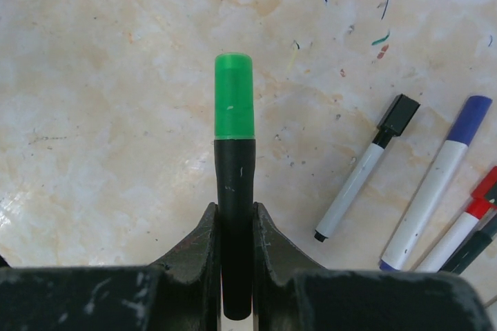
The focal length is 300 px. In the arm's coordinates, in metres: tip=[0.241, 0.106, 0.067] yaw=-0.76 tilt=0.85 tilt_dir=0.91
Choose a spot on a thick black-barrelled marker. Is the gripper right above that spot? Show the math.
Thick black-barrelled marker: at (234, 143)
Where the gripper would land: (239, 208)
Offset right in the image ≈ 0.001 m
Offset up in the image ≈ 0.030 m
Image right, in the arm's axes = (cos(yaw), sin(yaw)) = (cos(-0.76), sin(-0.76)) = (0.725, -0.689)
Image up, in the arm's axes = (-sin(yaw), cos(yaw)) = (0.689, 0.725)
Move = offset right × image right + offset up × image up = 0.001 × (0.725, -0.689) + 0.030 × (0.689, 0.725) = (0.021, 0.021) m
New position = tip + move = (0.241, 0.106) + (0.021, 0.021) = (0.262, 0.127) m
Distance to move = √(0.021² + 0.021²) = 0.030 m
Lined up (within 0.02 m)? 0.030 ≥ 0.02, so no
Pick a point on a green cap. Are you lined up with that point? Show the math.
Green cap: at (234, 89)
Where the gripper would land: (239, 208)
Offset right in the image ≈ 0.002 m
Offset up in the image ≈ 0.050 m
Image right, in the arm's axes = (cos(yaw), sin(yaw)) = (cos(-0.76), sin(-0.76)) = (0.725, -0.689)
Image up, in the arm's axes = (-sin(yaw), cos(yaw)) = (0.689, 0.725)
Move = offset right × image right + offset up × image up = 0.002 × (0.725, -0.689) + 0.050 × (0.689, 0.725) = (0.036, 0.035) m
New position = tip + move = (0.241, 0.106) + (0.036, 0.035) = (0.277, 0.141) m
Distance to move = √(0.036² + 0.035²) = 0.050 m
Lined up (within 0.02 m)? 0.050 ≥ 0.02, so no
